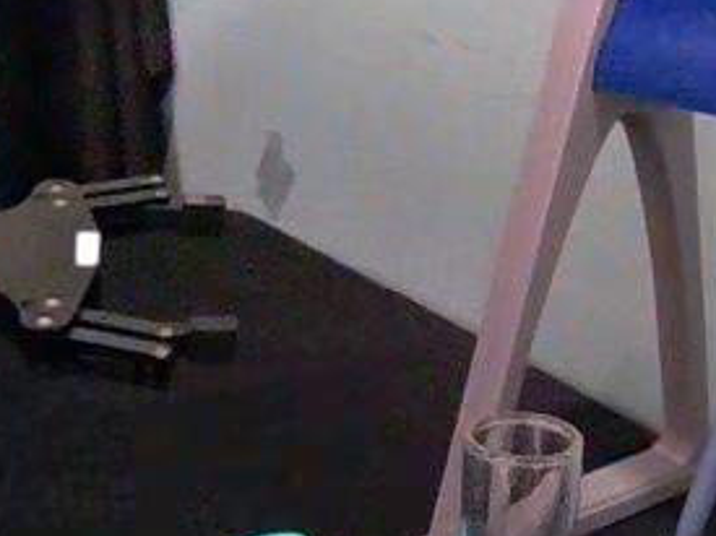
**Question:** Does the tube at (516, 503) lie beyond 6.7 cm of the camera? Answer yes or no.
**Answer:** yes

**Question:** Is the spot at (188, 123) at a shallower depth than the spot at (415, 256)? Answer yes or no.
**Answer:** no

**Question:** At what distance from the camera does the spot at (126, 193) appear in cm? Just the number.
**Answer:** 44.8

**Question:** Now find how far the tube at (516, 503) is from the spot at (48, 118). Measure in cm. Just the number.
**Answer:** 97.9

**Question:** quick check: the spot at (48, 118) or the spot at (344, 428) closer to cam?
**Answer:** spot at (344, 428)

**Question:** what is distance of the spot at (144, 297) to the camera
Measure in cm. Just the number.
**Answer:** 75.8

**Question:** the depth at the spot at (313, 219) in cm? Just the number.
**Answer:** 85.3

